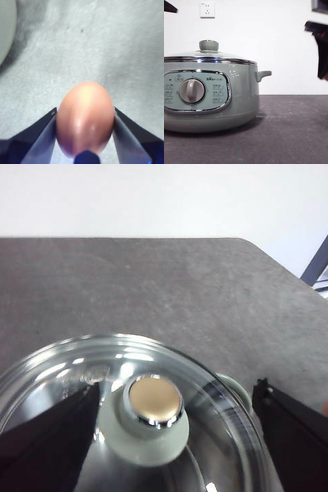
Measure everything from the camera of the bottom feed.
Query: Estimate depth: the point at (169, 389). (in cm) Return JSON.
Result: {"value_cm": 23.4}
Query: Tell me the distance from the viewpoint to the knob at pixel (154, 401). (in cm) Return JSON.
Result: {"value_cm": 22.4}
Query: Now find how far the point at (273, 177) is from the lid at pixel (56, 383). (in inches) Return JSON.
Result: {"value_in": 36.5}
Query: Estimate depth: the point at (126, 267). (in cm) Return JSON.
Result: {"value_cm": 69.7}
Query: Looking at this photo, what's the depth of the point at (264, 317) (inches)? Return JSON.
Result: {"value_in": 28.3}
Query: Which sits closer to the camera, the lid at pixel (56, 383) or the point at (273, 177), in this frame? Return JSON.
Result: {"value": "lid at pixel (56, 383)"}
